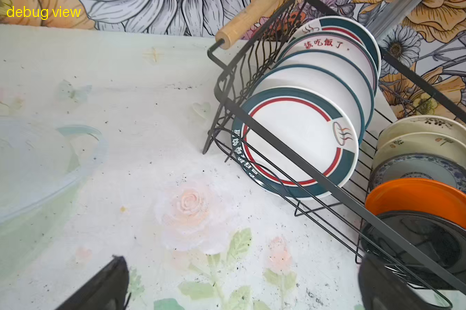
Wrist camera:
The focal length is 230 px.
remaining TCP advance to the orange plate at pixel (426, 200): 21.0 centimeters
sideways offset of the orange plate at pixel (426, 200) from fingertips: 27.6 centimeters right
